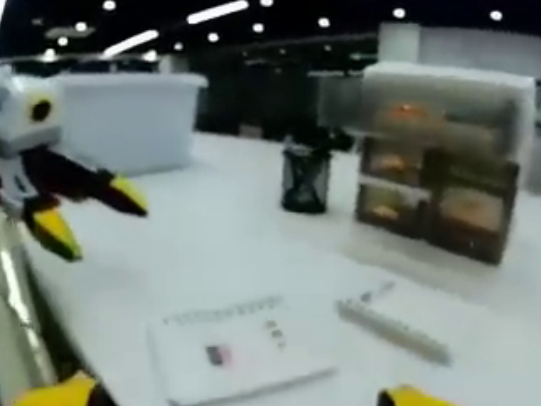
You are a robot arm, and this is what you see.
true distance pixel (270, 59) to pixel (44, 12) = 3.80 meters.
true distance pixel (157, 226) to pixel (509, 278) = 0.48 meters.
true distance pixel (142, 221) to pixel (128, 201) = 0.20 meters.
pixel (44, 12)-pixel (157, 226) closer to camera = Pixel (157, 226).
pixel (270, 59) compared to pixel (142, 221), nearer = Pixel (142, 221).
